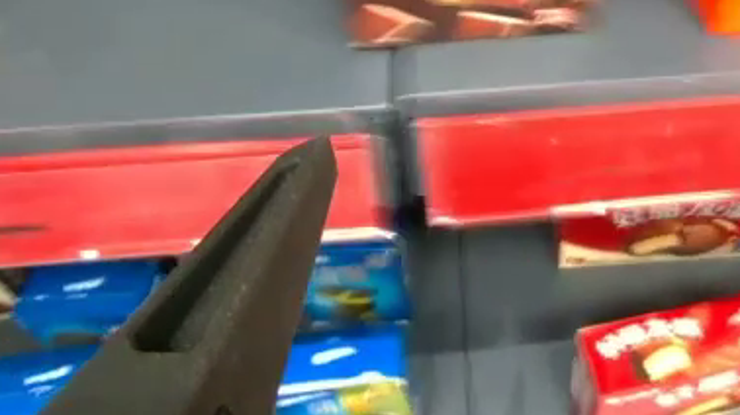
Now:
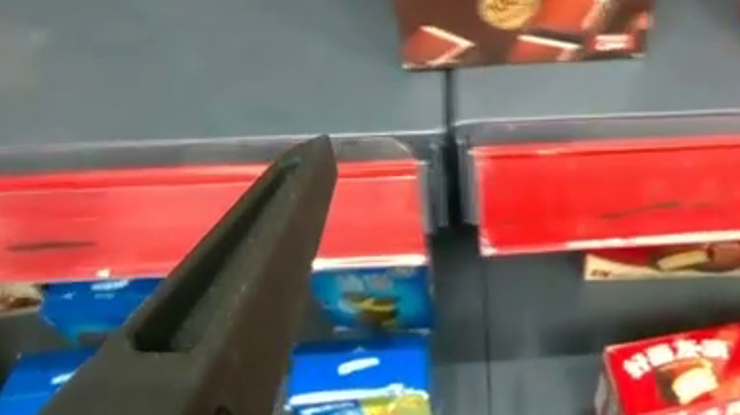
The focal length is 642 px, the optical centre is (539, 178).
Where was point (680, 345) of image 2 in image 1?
[651, 324]
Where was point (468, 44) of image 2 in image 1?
[413, 20]
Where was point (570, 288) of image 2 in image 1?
[546, 277]
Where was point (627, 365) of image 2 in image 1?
[599, 345]
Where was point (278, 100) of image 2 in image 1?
[227, 82]
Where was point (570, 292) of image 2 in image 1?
[546, 281]
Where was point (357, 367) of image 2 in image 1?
[332, 356]
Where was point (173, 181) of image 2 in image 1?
[123, 162]
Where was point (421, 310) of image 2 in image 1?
[398, 301]
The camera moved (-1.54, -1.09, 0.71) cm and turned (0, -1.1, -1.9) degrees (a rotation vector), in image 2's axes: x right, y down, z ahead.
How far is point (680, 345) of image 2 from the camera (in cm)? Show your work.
In image 1: (651, 324)
Lens distortion: small
With the camera's turn undone = (651, 324) rotated by (0, 1.1, 1.9) degrees = (659, 328)
Disparity in x = 659 - 680 = -21 px
Pixels from centre = 659 - 539 = 120 px
Depth = (focal length * move right - pixels from centre * move ahead) / disparity = (642 * (-1.54) - 120 * 0.71) / (-21) = (-988.68 - 85.2) / (-21) = -1073.88 / (-21) = 51.1 cm
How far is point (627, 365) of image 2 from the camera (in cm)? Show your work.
In image 1: (599, 345)
Lens distortion: small
With the camera's turn undone = (599, 345) rotated by (0, 1.1, 1.9) degrees = (606, 347)
Disparity in x = 606 - 627 = -21 px
Pixels from centre = 606 - 539 = 67 px
Depth = (focal length * move right - pixels from centre * move ahead) / disparity = (642 * (-1.54) - 67 * 0.71) / (-21) = (-988.68 - 47.57) / (-21) = -1036.25 / (-21) = 49.3 cm
